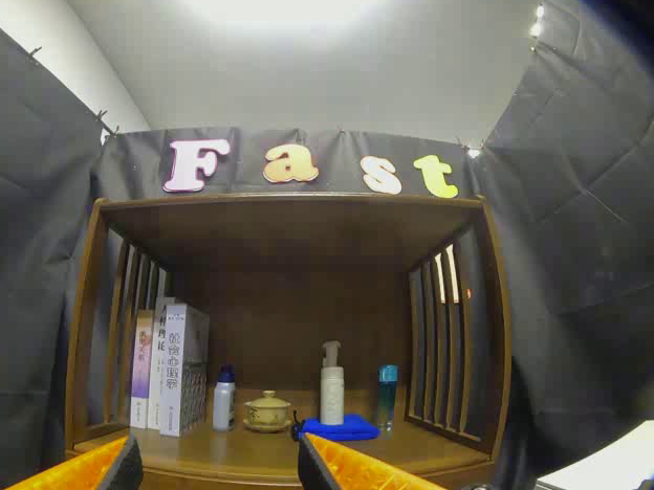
Checking: how far is the surface at [365, 160] from my camera right now? Give it in feet. Tell me briefly.
The camera is 5.6 feet from the surface at [365, 160].

In the actual world, the surface at [267, 137] is how far from the surface at [365, 160]? Give it in feet. Tell me briefly.
The distance is about 1.7 feet.

Estimate the true distance between the surface at [261, 464] and the surface at [166, 99]. Give it in feet. Tell me briefly.
Roughly 8.0 feet.

What distance separates the surface at [173, 86] from the camera? Give it in feet. Tell me briefly.
Depth: 6.3 feet.

How far from the camera would you say the surface at [159, 340] is? Give it in feet. Tell me briefly.
Roughly 1.6 feet from the viewpoint.

Need to know the nearer one: the surface at [48, 220] or the surface at [261, 464]. Tell me briefly.
Looks like the surface at [261, 464].

depth of the surface at [166, 99]
Give it in feet. Tell me briefly.
It's roughly 6.6 feet from the lens.

How far apart, point to point, are the surface at [173, 86] and the surface at [159, 340]? Give it in feet. Tell me briefly.
~7.0 feet

